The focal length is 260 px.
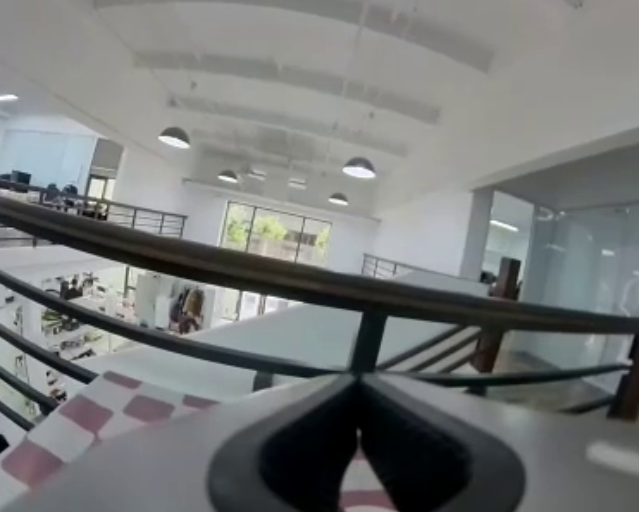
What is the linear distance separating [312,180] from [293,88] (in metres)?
2.177

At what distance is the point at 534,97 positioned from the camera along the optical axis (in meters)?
1.719

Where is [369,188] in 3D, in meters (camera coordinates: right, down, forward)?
(1.091, -1.491, 5.547)

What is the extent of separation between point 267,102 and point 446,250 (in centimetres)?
395.5

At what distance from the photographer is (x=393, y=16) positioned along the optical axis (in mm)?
2194

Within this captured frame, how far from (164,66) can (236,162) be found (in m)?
2.521

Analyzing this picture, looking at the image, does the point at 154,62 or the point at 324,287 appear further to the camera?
the point at 154,62

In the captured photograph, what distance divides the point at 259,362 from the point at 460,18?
352.8 centimetres

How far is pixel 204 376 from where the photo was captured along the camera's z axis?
1.668 metres

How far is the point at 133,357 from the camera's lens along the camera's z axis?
1.541m

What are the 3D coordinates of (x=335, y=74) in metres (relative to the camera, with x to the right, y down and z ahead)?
(0.181, -2.727, 3.424)

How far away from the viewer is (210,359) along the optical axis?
0.556 meters

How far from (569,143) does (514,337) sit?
3.199m

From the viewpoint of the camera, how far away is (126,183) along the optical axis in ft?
14.176

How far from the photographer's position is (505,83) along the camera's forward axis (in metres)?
2.143

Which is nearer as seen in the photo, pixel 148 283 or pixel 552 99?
pixel 552 99

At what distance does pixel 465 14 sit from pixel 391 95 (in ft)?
5.784

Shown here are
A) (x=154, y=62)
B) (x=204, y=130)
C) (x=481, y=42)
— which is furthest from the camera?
(x=204, y=130)

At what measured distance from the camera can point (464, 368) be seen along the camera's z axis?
2206 mm

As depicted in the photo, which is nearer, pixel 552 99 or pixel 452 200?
pixel 552 99

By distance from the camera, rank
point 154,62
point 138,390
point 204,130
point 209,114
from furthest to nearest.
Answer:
point 204,130
point 209,114
point 154,62
point 138,390

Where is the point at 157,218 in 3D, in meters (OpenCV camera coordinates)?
(-3.433, -0.772, 5.096)

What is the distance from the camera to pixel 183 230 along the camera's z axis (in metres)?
5.501
